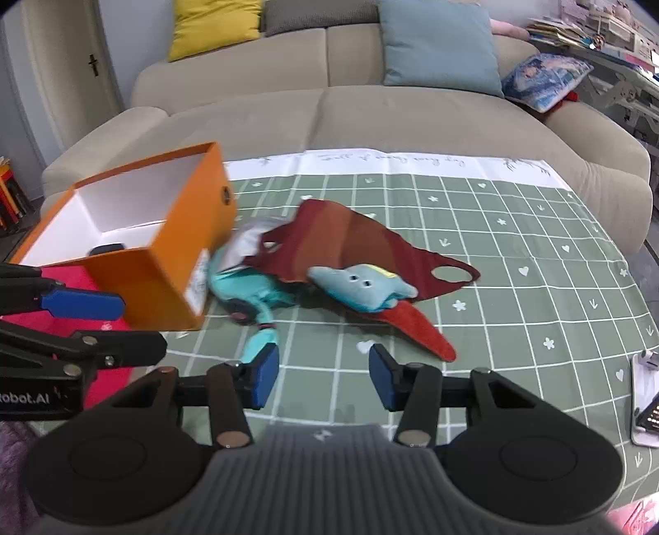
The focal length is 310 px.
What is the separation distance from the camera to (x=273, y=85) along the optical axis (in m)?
1.017

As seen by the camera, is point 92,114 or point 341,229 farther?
point 92,114

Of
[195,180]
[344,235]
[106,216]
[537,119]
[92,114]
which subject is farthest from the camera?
[92,114]

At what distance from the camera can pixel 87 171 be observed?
2.425 ft

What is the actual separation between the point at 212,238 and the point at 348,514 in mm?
327

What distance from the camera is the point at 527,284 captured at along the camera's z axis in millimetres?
288

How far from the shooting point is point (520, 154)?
0.519 m

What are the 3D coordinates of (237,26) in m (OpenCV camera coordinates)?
(-0.350, -1.007, 0.892)

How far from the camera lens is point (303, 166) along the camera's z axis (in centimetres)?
51.1

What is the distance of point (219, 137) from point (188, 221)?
0.525 metres

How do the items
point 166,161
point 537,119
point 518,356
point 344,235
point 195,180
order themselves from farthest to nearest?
point 537,119, point 166,161, point 344,235, point 195,180, point 518,356

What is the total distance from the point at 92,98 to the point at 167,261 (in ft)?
9.831

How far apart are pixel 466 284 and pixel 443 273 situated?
0.028 m

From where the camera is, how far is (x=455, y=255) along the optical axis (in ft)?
1.081

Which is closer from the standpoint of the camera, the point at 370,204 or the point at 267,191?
the point at 370,204

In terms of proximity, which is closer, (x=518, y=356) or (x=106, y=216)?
(x=518, y=356)

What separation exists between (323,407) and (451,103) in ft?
2.746

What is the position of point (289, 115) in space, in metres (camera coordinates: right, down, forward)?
(-0.094, -0.426, 0.731)

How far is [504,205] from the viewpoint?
388 millimetres

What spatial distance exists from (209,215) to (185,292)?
104 millimetres

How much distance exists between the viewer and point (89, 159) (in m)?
0.758

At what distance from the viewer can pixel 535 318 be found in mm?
258

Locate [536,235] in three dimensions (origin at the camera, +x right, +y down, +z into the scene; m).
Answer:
(0.281, -0.056, 0.339)
